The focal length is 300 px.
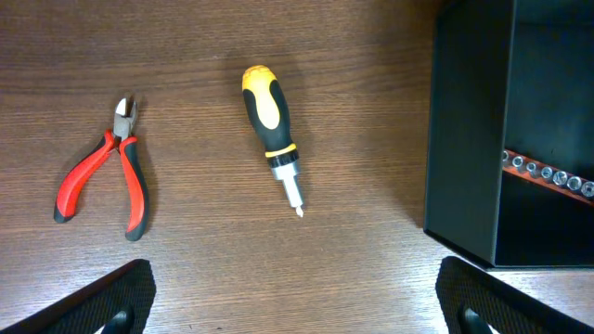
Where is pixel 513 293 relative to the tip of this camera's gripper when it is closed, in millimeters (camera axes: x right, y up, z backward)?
(50, 5, 28)

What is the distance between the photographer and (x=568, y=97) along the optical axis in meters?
0.25

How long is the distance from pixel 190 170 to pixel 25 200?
13.5 cm

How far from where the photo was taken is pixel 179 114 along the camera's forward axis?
24.2 cm

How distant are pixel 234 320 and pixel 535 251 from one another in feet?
0.76

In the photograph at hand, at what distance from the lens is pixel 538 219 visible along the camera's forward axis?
258mm

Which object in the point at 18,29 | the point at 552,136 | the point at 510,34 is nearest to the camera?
the point at 510,34

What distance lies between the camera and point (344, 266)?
10.14 inches

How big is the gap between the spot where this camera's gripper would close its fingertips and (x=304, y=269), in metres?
0.17

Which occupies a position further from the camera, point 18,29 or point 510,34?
point 18,29

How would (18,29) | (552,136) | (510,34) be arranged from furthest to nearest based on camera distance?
1. (552,136)
2. (18,29)
3. (510,34)

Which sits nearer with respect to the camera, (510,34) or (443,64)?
(510,34)

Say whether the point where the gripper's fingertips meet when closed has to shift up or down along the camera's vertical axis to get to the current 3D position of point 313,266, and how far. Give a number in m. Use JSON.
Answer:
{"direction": "down", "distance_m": 0.051}

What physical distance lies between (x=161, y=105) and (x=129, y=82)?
0.03 metres

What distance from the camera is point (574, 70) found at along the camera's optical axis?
0.828 feet

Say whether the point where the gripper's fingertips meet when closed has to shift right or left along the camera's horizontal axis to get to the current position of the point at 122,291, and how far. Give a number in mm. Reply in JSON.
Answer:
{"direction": "left", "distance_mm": 45}

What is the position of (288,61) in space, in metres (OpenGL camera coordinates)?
(-0.008, 0.085, -0.243)

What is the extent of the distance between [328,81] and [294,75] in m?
0.03

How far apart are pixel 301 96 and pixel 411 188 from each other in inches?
4.77

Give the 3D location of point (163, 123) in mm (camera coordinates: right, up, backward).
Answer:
(-108, 35, -242)

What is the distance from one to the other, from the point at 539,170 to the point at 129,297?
11.46 inches

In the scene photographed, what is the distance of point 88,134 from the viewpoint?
0.24m

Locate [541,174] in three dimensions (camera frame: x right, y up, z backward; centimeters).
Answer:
(19.6, -0.6, -24.0)

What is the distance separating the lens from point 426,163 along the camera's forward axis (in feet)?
0.83

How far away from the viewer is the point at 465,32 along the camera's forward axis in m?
0.21

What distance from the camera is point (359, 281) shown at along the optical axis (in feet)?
0.85

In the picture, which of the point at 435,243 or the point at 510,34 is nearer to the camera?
the point at 510,34
